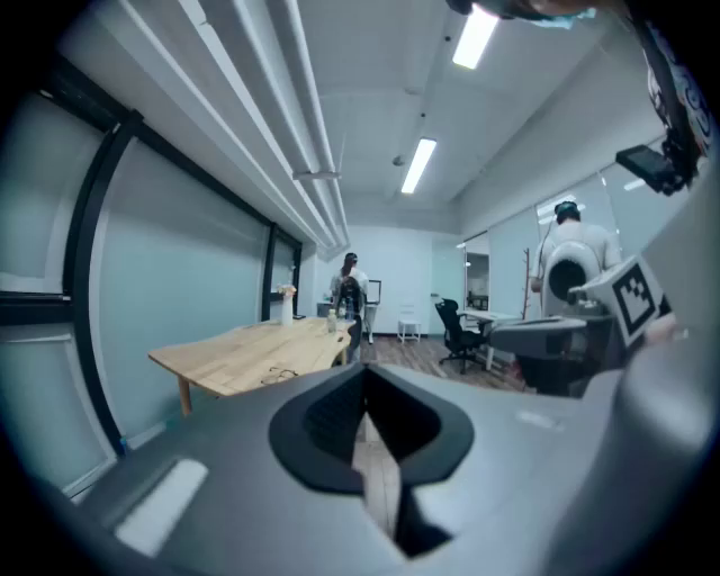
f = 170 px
Guess how far the point at [482, 384] is from the lens. Report lengths in meters. -> 1.62
Straight-line distance, the point at [482, 384] to the table at [231, 354] in meters? -> 2.46
nearer the camera? the point at [266, 183] or the table at [231, 354] -> table at [231, 354]
Is it more than 2 metres from the camera to the point at [314, 313]? Reply YES or NO. -> YES
With the point at [387, 176] as zero, what's the depth of the point at [413, 262] in meters? -> 0.68
As seen in the photo, which lies farther from the camera: the point at [399, 264] or the point at [269, 191]? -> point at [399, 264]
